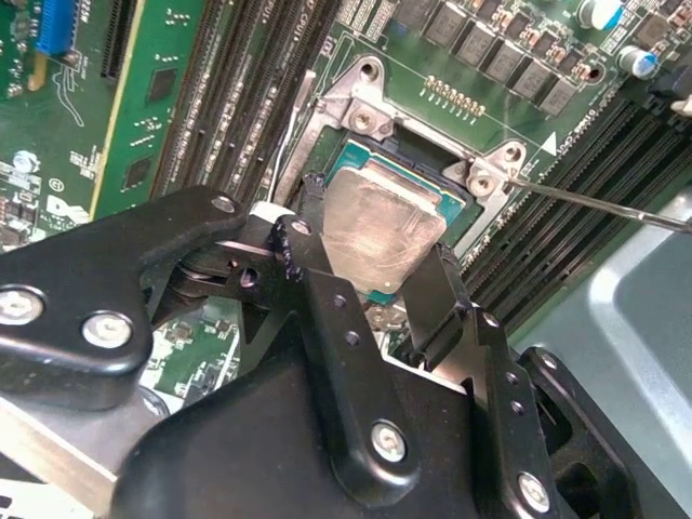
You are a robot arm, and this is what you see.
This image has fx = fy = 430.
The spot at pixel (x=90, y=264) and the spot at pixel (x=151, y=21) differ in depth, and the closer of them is the spot at pixel (x=90, y=264).
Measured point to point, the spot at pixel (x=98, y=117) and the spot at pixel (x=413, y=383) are 13.2 cm apart.
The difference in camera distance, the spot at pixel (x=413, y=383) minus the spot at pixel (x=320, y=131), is -5.5 cm.
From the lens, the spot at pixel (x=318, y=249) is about 10.6 cm away.
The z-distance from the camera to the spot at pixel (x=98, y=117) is 14.2 cm.
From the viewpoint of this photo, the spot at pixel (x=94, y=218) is 12.5 cm away.
